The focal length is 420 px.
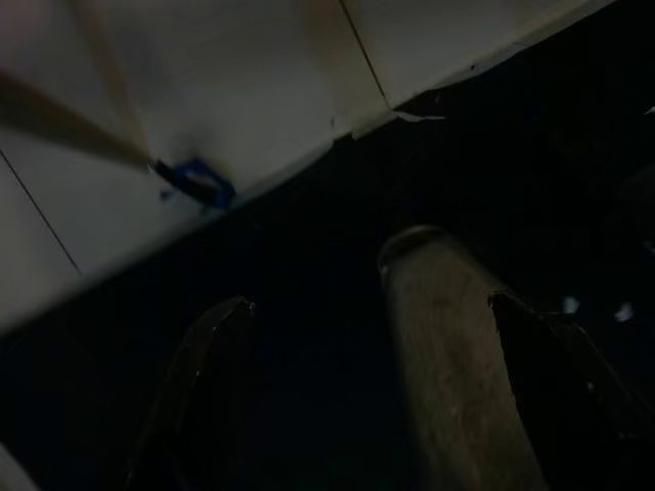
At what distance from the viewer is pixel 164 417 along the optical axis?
0.07 meters

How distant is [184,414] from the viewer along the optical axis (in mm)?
67

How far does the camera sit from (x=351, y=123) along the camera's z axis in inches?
16.04

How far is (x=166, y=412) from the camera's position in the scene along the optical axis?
67 millimetres

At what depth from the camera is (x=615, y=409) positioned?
0.07 metres

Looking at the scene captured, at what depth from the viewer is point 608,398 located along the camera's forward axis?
0.219 feet

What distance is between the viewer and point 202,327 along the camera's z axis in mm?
85
